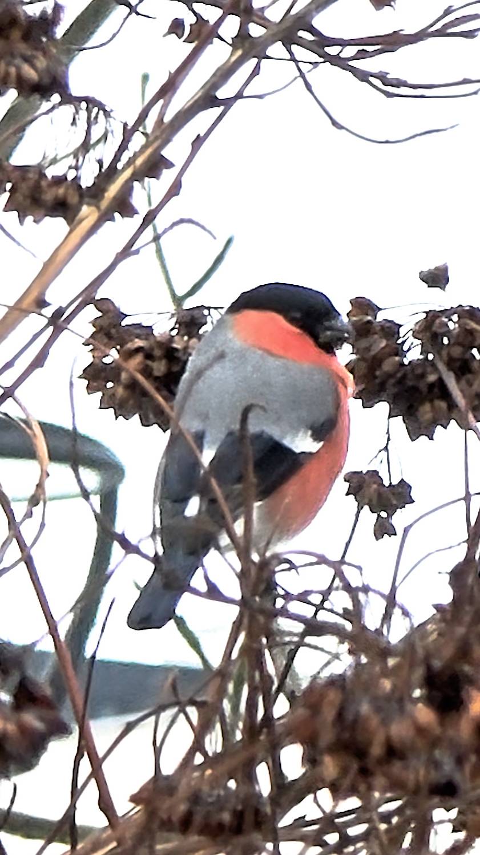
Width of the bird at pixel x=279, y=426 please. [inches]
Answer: 2.8 in
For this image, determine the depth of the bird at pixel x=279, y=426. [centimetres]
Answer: 68.8 cm
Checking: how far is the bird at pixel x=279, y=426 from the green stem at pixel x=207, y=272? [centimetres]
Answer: 9.2 cm
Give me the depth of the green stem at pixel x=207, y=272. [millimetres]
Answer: 619 mm
